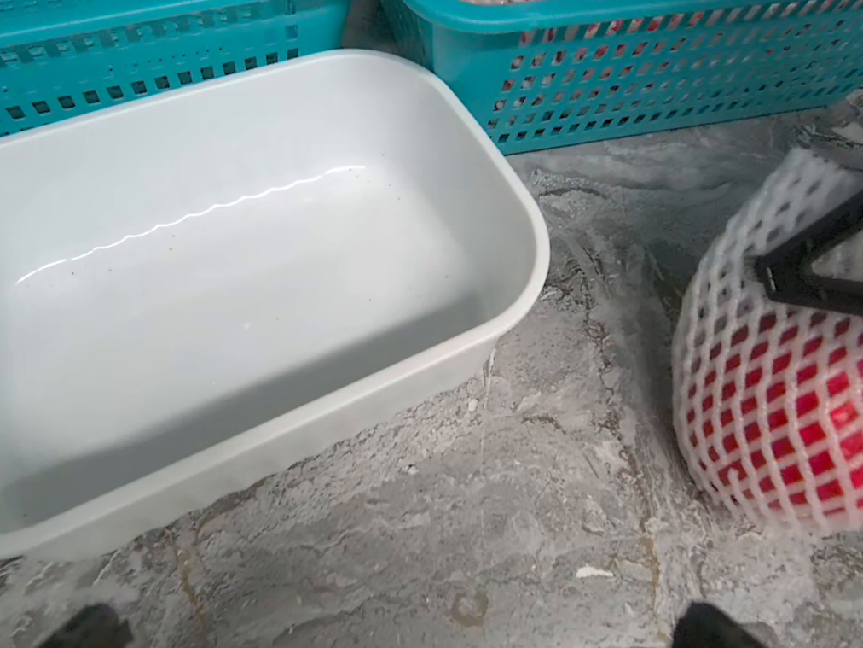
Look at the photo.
[request] my fingertips and the white tub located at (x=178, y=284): how far apart? No need to be exact.
[reply] About 9 inches.
